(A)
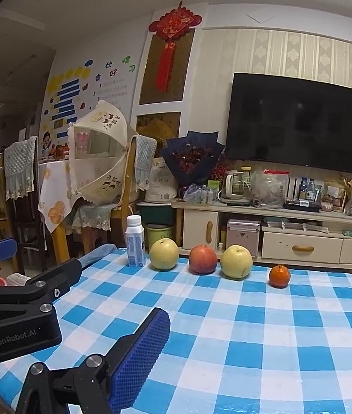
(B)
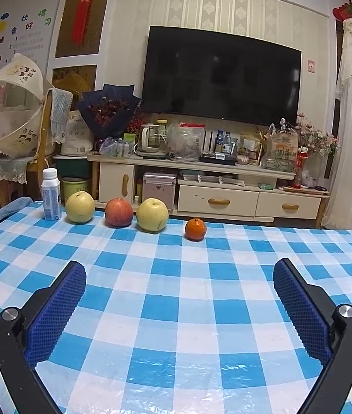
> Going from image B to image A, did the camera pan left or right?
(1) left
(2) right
(1) left
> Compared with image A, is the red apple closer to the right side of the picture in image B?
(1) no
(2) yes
(1) no
